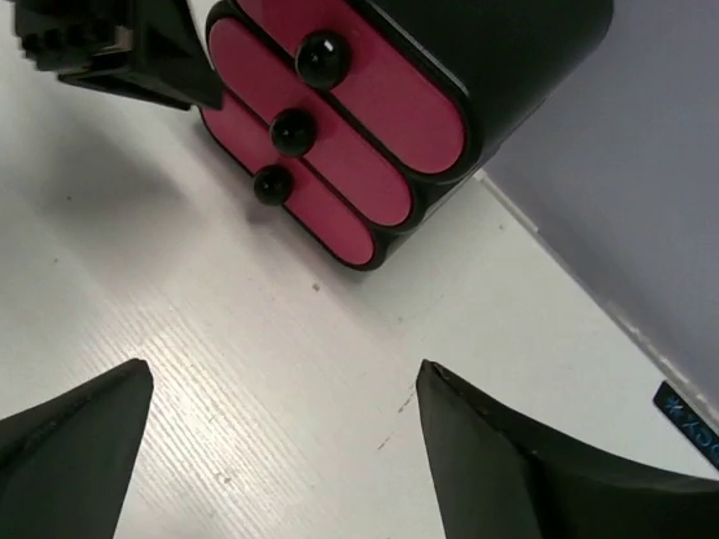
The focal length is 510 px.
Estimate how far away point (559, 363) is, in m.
0.439
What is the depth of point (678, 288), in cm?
43.7
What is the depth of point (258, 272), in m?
0.387
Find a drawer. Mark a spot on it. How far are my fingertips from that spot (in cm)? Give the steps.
Where the fingertips would meet: at (283, 374), depth ≈ 14.9 cm
Drawer: at (248, 66), depth ≈ 33.1 cm
Forward = object depth - fingertip depth = 33.1 - 14.9 = 18.2 cm
Right of the fingertips ≈ -3.1 cm
Down from the fingertips ≈ -18.1 cm
Total distance = sqrt(forward^2 + right^2 + down^2) = sqrt(18.2^2 + (-3.1)^2 + (-18.1)^2) = 25.9 cm
